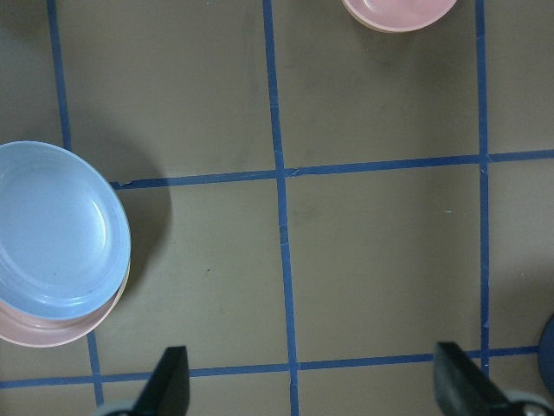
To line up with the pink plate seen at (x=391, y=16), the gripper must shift right.
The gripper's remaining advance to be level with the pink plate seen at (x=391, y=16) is thirty-one centimetres.
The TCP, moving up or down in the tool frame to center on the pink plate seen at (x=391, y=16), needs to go twenty-four centimetres up.
